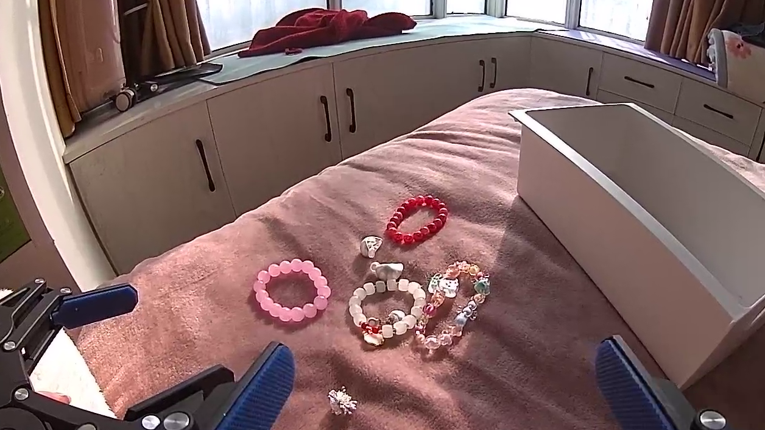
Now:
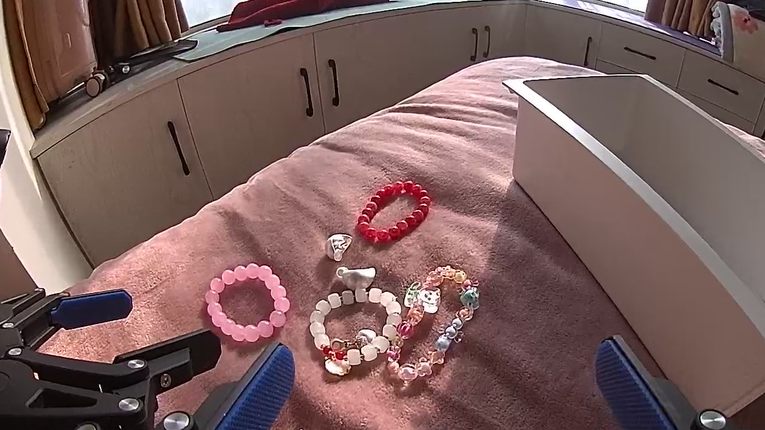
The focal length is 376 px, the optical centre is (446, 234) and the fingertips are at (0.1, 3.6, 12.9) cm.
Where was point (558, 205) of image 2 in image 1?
[555, 215]
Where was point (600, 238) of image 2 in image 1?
[588, 238]
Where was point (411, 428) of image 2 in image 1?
[435, 384]
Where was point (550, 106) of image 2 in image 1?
[549, 132]
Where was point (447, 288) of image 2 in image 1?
[463, 279]
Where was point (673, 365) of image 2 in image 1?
[654, 342]
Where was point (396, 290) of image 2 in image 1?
[421, 280]
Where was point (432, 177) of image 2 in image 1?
[448, 193]
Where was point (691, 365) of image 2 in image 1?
[666, 337]
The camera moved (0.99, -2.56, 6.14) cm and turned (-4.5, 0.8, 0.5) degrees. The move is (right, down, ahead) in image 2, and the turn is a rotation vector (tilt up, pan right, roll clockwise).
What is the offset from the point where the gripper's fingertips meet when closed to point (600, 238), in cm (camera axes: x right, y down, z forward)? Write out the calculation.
Match in image 1: (588, 238)
Lens distortion: small
Corrected for the turn = (588, 238) rotated by (4.5, -0.8, -0.5) degrees = (582, 207)
Parallax in y = 207 − 238 = -31 px
Pixels from centre = 207 − 234 = -27 px
Depth = (focal length × move down − pixels from centre × move ahead) ÷ parallax = (376 × (-2.56) − (-27) × 6.14) ÷ (-31) = (-962.56 − (-165.78)) ÷ (-31) = -796.78 ÷ (-31) = 25.7 cm
Right of the camera ≈ 11.2 cm
Down from the camera ≈ 0.3 cm
Offset = (right, down, depth) − fingertips = (11.2, 0.3, 25.7) − (0.1, 3.6, 12.9) = (11.1, -3.3, 12.8) cm
Between the fingers? no
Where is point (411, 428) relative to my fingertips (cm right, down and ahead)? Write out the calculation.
Match in image 1: (435, 384)
Lens distortion: too large to triangulate
Depth ≈ 19.5 cm
Right of the camera ≈ -2.0 cm
Down from the camera ≈ 11.2 cm
Offset = (right, down, depth) − fingertips = (-2.0, 11.2, 19.5) − (0.1, 3.6, 12.9) = (-2.1, 7.6, 6.6) cm
Between the fingers? no
